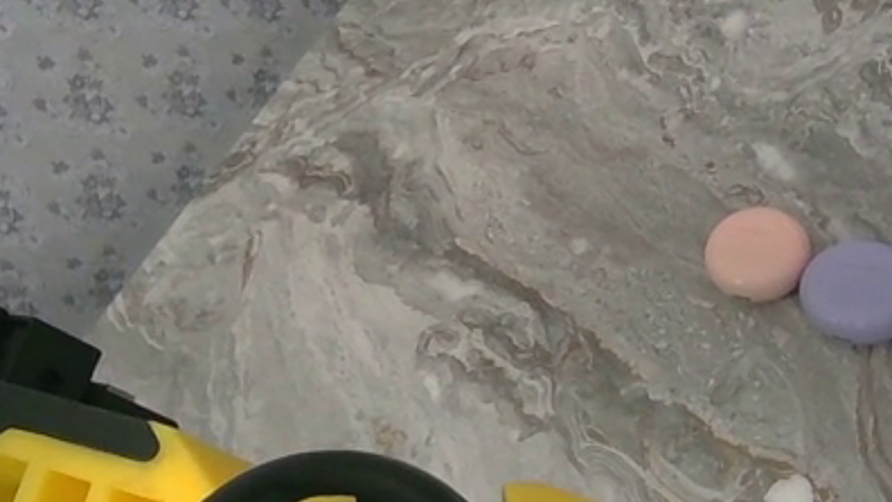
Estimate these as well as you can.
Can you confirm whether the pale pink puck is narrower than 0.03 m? No
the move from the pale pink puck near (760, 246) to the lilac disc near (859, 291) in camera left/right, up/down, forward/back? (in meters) right by 0.030, down by 0.018, back by 0.037
